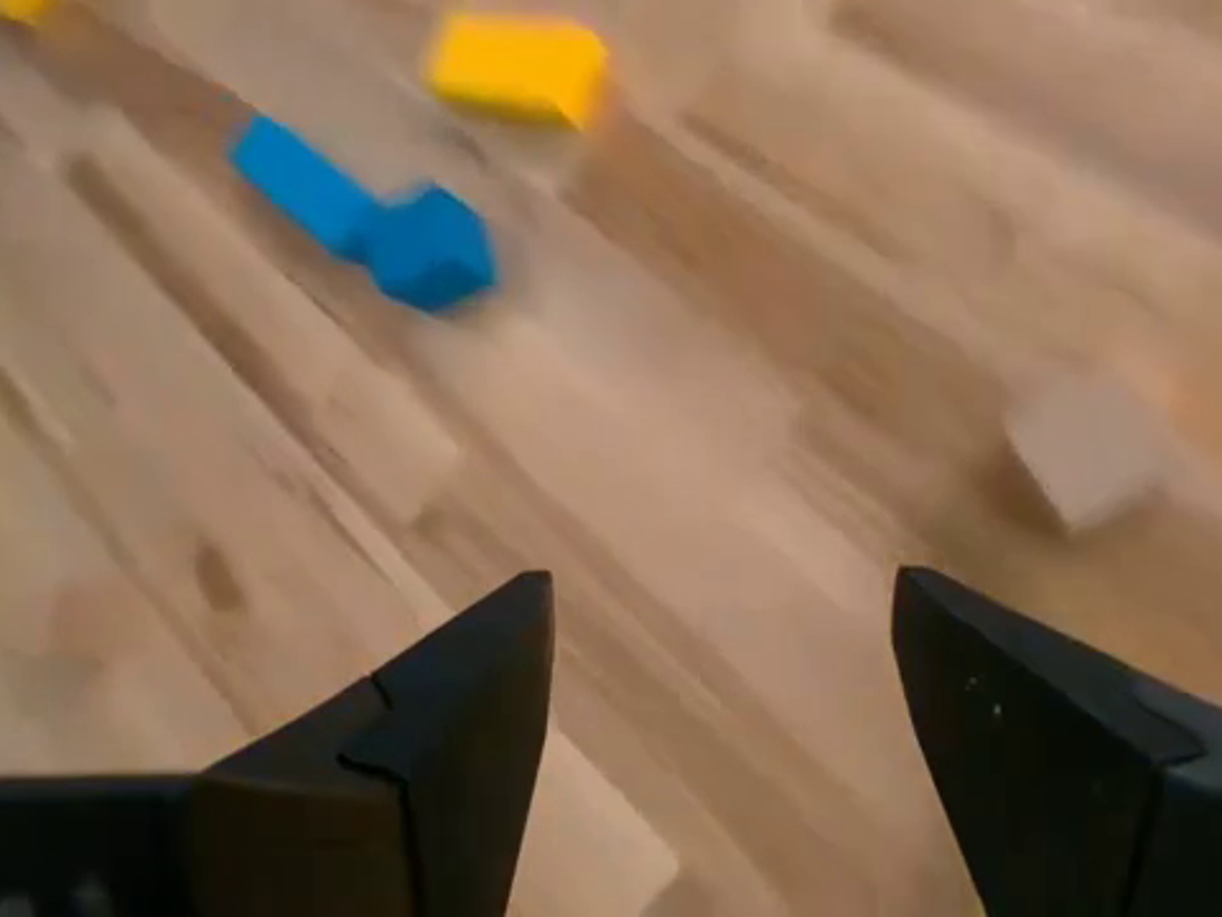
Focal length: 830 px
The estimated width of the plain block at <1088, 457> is thirty-three millimetres.
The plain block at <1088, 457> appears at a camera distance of two hundred seven millimetres.
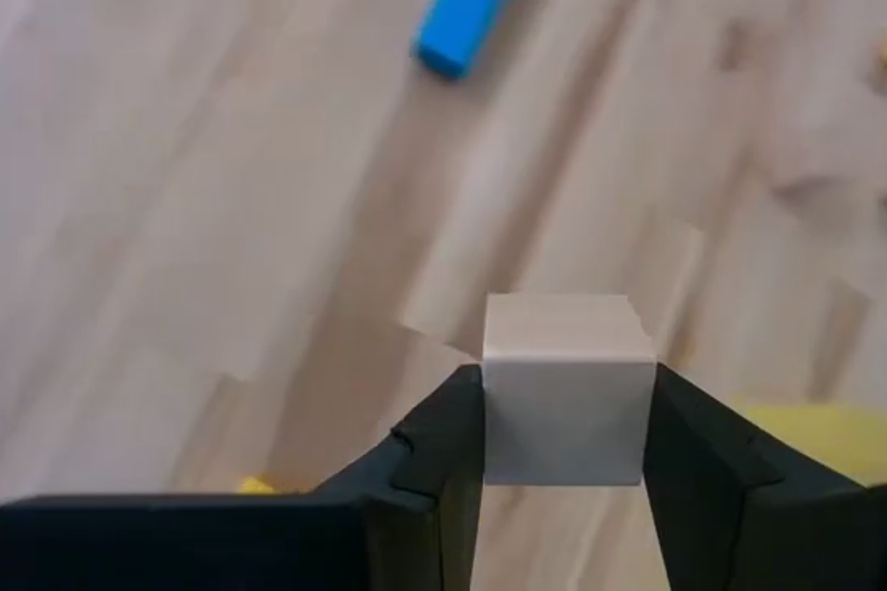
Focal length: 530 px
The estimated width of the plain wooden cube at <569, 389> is thirty millimetres.
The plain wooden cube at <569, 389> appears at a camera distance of ninety-five millimetres.
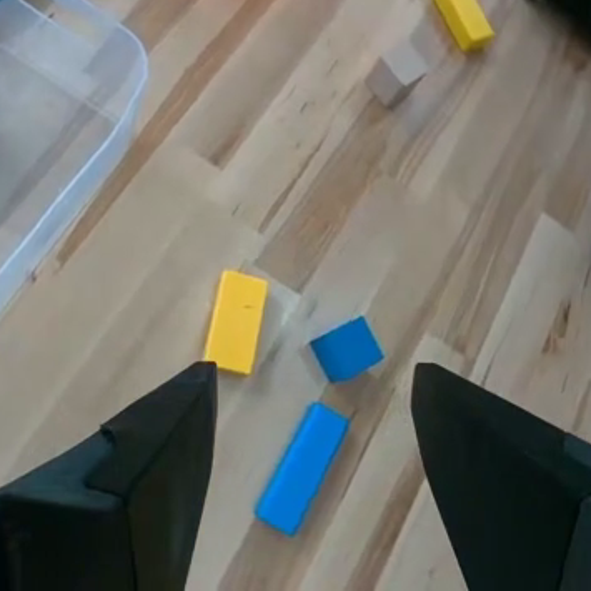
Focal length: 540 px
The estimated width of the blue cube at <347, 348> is forty millimetres.
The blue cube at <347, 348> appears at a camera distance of three hundred twenty-nine millimetres.
